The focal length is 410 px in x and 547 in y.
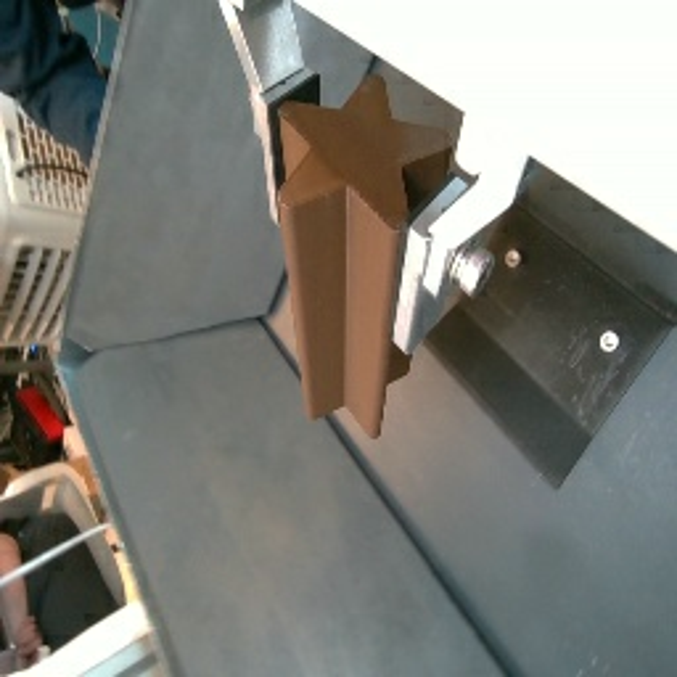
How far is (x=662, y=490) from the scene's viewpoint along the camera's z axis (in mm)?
261

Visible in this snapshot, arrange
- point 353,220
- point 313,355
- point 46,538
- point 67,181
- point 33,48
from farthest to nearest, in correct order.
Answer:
point 46,538 → point 67,181 → point 33,48 → point 313,355 → point 353,220

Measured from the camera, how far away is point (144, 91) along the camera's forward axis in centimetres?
38.9

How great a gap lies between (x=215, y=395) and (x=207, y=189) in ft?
0.529

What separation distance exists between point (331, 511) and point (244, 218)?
0.778 ft

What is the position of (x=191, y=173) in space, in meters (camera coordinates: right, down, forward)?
(-0.140, -0.125, 0.414)

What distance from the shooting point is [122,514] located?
39.5 cm

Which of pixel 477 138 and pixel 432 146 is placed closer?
pixel 477 138

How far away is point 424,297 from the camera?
0.114m

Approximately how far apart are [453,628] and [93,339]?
1.443 ft

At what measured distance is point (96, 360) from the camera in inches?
18.77

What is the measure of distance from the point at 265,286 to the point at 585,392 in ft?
1.020

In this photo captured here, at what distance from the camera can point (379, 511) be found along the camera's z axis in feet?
1.221

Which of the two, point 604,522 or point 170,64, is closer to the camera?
point 604,522

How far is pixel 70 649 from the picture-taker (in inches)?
14.88

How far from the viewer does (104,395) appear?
1.492 ft

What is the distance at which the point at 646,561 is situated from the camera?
0.267 m

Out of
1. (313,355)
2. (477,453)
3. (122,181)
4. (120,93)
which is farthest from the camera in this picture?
(122,181)

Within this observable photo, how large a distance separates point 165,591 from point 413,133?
0.362m

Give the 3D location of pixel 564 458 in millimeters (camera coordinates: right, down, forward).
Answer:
(155, 60, 272)

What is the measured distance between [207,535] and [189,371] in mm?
141

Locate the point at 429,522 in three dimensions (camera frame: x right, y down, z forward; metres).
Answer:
(0.086, 0.121, 0.359)

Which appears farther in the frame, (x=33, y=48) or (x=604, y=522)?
(x=33, y=48)
